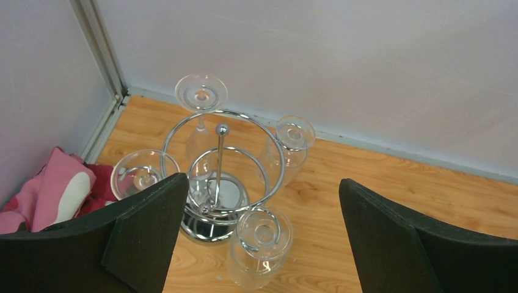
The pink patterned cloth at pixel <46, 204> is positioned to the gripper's left.
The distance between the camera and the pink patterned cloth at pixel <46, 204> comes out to 38.3 cm.
